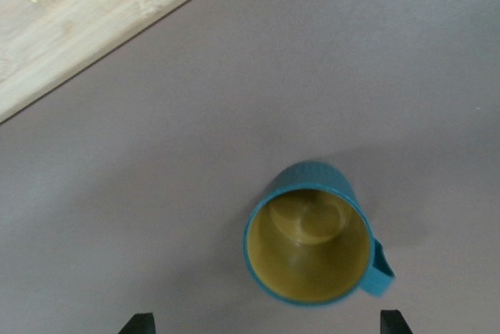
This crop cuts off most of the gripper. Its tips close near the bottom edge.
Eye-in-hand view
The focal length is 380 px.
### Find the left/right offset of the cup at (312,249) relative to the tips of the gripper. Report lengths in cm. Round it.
3 cm right

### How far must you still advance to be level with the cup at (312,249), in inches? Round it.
around 6 in

